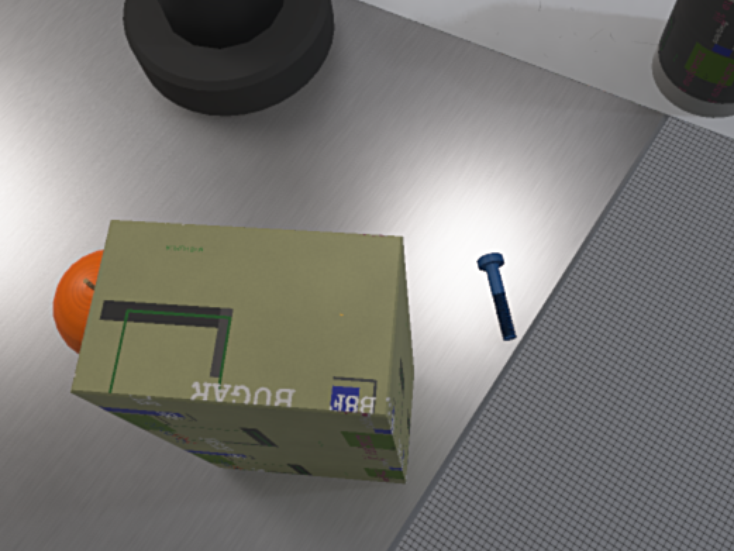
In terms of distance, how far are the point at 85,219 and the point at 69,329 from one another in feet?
0.33

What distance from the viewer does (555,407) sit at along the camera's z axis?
105.5cm

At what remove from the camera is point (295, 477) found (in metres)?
0.40

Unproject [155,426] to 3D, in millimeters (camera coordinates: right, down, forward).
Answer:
(-79, 56, 288)

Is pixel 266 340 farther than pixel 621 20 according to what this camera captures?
No

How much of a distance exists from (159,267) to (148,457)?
0.20 meters

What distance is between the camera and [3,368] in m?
0.44

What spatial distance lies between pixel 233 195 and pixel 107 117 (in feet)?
0.34

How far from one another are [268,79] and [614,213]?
817mm

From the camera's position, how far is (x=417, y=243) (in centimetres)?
44.5

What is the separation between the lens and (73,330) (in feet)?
1.28

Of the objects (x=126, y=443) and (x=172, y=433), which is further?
(x=126, y=443)

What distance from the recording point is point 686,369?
1060mm

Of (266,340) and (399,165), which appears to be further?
(399,165)

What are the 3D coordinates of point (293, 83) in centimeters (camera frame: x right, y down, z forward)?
(-4.5, -11.8, 47.4)

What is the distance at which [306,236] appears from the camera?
0.824ft

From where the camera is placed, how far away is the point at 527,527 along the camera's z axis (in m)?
1.00
